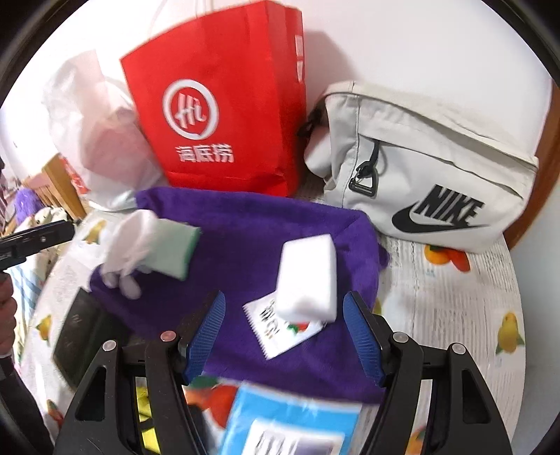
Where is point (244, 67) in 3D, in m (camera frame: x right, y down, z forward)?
(-0.040, -0.169, 0.161)

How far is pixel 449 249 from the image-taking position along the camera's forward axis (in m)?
0.244

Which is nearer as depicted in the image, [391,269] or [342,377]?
[342,377]

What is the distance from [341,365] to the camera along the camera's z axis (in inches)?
6.08

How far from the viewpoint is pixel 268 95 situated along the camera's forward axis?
0.601 ft

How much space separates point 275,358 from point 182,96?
304 mm

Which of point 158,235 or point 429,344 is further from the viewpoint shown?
point 158,235

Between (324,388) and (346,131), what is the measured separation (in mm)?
255

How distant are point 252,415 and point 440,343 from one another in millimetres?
206

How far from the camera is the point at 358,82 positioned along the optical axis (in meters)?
0.171

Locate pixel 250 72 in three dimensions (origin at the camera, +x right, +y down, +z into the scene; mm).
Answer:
(-34, -163, 165)

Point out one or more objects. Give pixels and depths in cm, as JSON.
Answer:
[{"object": "small sachet", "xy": [280, 329], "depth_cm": 19.4}, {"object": "green sponge", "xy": [175, 249], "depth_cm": 23.8}, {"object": "fruit-print worktop", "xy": [455, 298], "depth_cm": 20.1}, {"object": "white foam block", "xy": [308, 280], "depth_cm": 18.2}]

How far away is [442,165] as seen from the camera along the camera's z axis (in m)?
0.175

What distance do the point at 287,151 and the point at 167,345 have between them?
9.30 inches

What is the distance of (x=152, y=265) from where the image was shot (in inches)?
8.79

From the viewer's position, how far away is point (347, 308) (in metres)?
0.108

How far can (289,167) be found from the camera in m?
0.267

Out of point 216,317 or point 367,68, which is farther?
point 367,68
